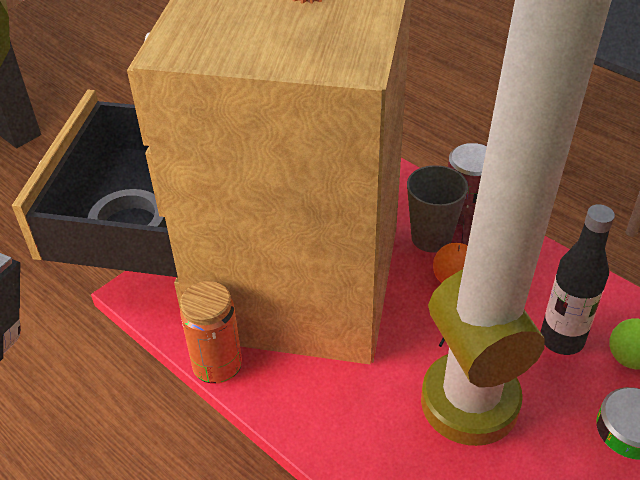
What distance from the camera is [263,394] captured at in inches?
41.32

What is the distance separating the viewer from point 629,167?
89.63 inches

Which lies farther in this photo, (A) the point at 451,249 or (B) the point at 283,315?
(A) the point at 451,249

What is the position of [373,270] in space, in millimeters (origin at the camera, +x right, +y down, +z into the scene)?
(62, 35, 948)

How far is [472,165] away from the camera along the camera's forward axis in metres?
1.189

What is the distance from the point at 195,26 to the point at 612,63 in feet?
4.172

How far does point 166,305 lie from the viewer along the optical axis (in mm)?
1158

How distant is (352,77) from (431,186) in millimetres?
456

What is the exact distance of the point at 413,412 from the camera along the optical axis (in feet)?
3.367

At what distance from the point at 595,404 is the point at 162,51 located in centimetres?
67.6

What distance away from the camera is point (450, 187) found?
1204 mm

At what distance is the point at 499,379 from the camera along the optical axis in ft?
2.986

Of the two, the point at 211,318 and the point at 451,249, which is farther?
the point at 451,249

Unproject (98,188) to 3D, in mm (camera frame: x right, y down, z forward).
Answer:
(-315, -73, 1161)

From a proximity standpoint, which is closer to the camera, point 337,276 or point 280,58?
point 280,58

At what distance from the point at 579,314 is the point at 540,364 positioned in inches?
3.68

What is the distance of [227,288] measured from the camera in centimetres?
102.1
